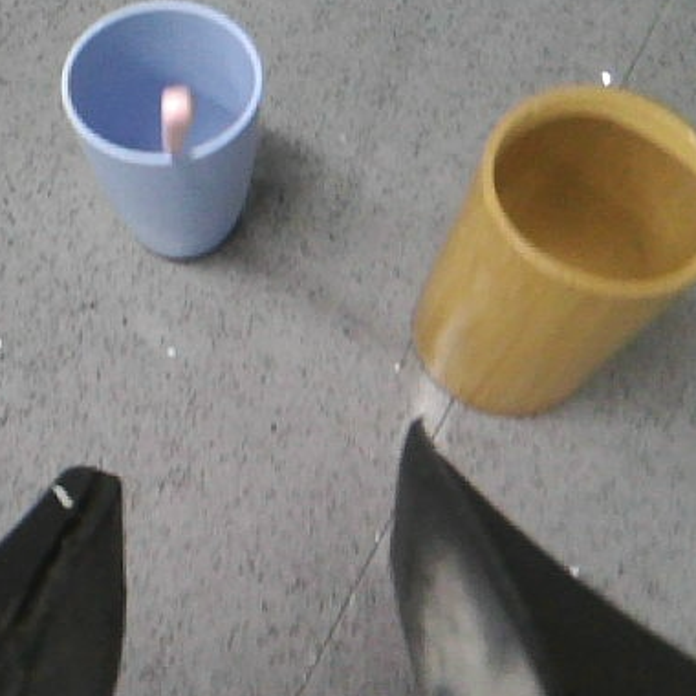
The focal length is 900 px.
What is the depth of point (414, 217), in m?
0.446
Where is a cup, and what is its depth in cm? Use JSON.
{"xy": [598, 209], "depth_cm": 35.8}
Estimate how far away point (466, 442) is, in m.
0.394
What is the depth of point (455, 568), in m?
0.088
